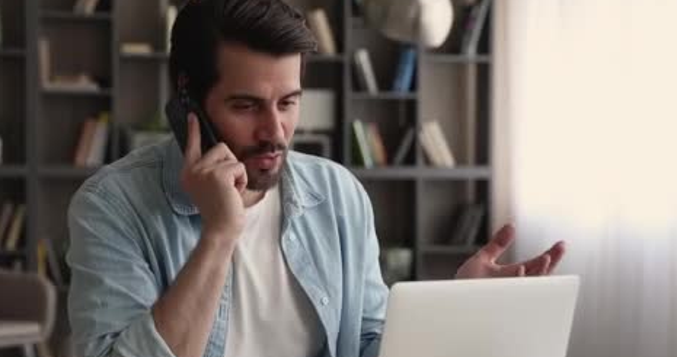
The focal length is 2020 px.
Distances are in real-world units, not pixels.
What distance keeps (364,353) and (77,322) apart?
0.66 meters

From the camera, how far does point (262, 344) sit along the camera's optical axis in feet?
10.4

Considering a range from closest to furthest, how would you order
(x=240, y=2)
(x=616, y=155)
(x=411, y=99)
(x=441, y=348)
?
(x=441, y=348), (x=240, y=2), (x=616, y=155), (x=411, y=99)

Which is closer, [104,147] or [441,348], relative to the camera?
[441,348]

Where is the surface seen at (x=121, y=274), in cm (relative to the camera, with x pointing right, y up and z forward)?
(-31, -14, 290)

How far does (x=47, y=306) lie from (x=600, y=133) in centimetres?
241

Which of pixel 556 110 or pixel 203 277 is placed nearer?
pixel 203 277

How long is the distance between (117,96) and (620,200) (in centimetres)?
261

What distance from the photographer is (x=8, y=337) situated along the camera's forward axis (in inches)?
321

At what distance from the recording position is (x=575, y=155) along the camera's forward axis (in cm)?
859

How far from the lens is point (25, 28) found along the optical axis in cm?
902

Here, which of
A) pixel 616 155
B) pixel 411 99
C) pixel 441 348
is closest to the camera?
pixel 441 348

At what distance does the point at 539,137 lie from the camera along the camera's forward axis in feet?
29.8

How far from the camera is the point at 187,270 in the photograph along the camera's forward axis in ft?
9.39

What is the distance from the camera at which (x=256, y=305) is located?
320cm

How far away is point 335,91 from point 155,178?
21.5 ft

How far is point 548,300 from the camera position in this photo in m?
2.54

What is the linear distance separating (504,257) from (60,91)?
7.22 feet

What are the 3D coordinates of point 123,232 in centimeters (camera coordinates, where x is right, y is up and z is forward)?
(-32, -8, 298)

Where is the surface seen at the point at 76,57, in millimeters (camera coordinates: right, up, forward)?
(-1223, 564, 9409)

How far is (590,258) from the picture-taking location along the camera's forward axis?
8.44 m

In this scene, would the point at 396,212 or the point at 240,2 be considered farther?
the point at 396,212

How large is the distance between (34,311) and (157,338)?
5838 mm
